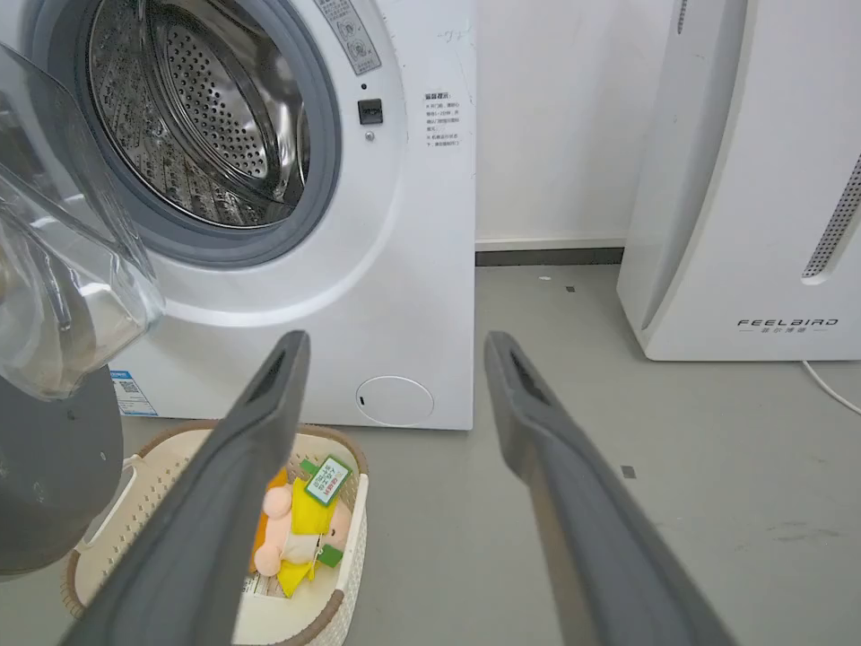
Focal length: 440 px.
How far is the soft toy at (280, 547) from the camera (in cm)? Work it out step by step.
Physical size ≈ 10.5 cm
Edges: (260, 573), (319, 502)
Apparent size = √((319 - 260)² + (573 - 502)²) = 92 px
Distance from the camera = focal length · physical size / apparent size = 440 · 10.5 / 92 = 50.2 cm
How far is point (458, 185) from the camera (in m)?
0.430
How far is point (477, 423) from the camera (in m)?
0.708
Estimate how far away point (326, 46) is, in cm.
39.0
